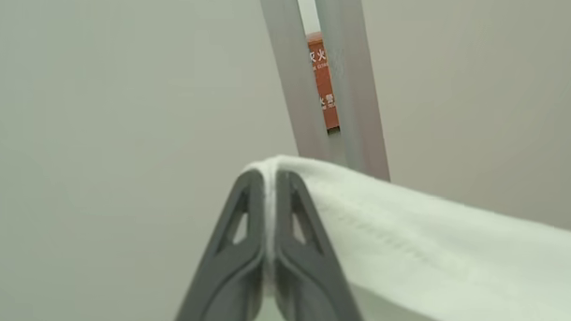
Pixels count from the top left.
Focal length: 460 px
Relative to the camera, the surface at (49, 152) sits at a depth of 14.9 inches.
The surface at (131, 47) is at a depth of 14.5 inches.
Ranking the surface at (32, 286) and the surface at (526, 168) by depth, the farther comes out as the surface at (526, 168).
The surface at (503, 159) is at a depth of 18.3 inches.
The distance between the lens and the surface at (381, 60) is 16.2 inches.
